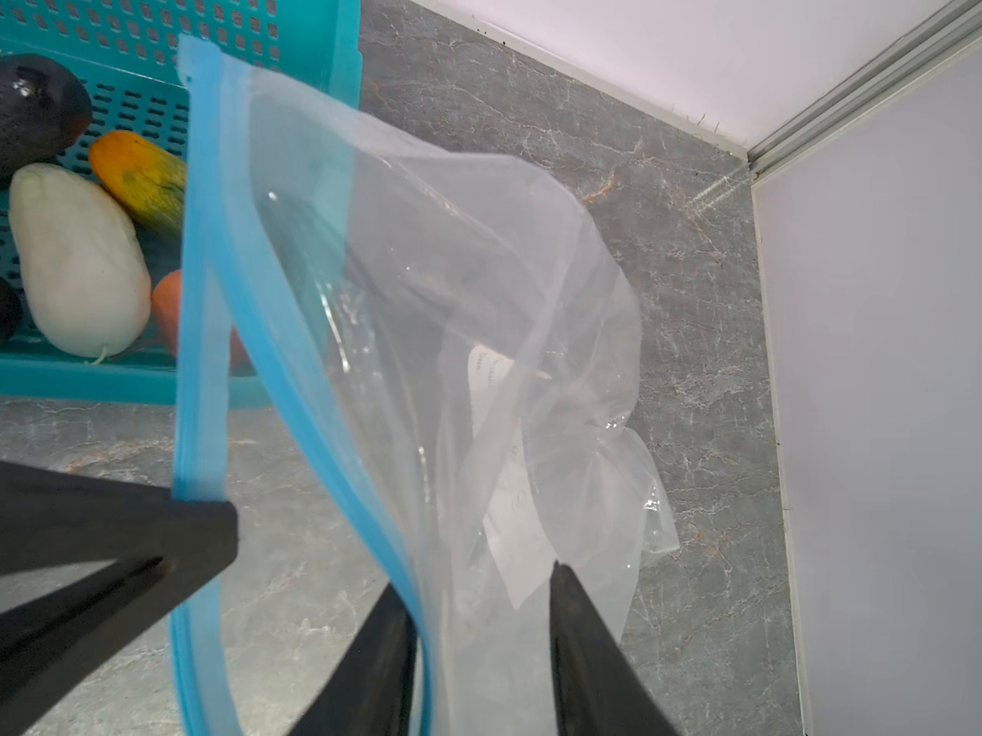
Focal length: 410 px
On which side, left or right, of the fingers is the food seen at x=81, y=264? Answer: left
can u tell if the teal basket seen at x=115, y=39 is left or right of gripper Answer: left
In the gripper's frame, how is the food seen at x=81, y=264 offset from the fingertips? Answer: 18.9 cm to the left, then 3.5 cm up, then 13.4 cm forward
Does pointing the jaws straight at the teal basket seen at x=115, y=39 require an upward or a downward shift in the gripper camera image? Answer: up
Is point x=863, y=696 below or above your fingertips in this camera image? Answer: below
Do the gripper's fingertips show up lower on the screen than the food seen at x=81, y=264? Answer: yes
